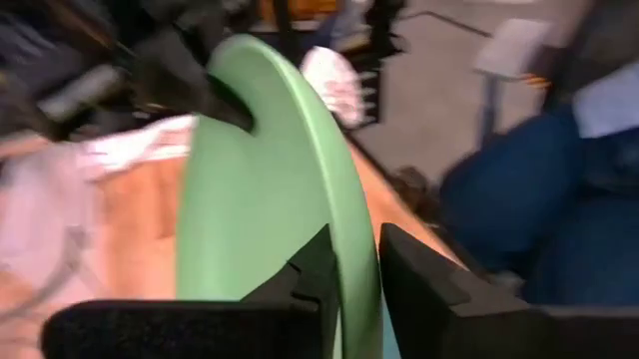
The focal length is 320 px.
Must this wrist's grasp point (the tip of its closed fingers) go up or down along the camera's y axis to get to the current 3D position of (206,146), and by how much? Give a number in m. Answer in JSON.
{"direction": "up", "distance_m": 0.045}

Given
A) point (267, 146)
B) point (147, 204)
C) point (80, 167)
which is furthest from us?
point (80, 167)

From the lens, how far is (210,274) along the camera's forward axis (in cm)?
22.0

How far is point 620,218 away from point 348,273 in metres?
0.626

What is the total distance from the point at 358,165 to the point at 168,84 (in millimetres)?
407

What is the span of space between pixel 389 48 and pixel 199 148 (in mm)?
713

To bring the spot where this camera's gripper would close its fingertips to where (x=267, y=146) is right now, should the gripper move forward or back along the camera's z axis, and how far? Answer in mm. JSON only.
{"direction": "forward", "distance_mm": 73}

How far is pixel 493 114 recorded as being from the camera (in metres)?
0.823

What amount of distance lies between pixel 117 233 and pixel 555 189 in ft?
2.468

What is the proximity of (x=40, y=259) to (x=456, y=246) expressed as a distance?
623 mm

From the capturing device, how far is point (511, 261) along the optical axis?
1.869 ft

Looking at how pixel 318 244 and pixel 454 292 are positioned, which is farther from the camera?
pixel 318 244

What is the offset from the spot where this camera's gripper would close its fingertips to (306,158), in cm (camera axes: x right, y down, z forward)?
(-1.7, -3.0, 3.6)

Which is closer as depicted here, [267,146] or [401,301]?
[401,301]

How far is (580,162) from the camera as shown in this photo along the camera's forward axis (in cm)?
55.7

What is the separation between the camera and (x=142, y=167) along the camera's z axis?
648 millimetres

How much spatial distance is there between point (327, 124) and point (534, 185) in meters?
0.613

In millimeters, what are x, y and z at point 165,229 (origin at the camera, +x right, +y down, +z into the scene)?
(-251, 76, 515)

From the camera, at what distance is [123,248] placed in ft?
1.622

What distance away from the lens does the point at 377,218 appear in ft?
1.569

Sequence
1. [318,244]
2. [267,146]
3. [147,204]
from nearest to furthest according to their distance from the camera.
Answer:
[318,244], [267,146], [147,204]

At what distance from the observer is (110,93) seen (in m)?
0.190

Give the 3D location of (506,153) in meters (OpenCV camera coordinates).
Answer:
(0.359, -0.058, 0.626)

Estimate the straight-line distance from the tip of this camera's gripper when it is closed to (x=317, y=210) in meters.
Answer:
0.035

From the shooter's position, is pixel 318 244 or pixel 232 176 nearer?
pixel 318 244

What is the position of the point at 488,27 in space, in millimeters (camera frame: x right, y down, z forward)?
(1491, -1393, 2868)

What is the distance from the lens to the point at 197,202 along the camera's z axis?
9.25 inches
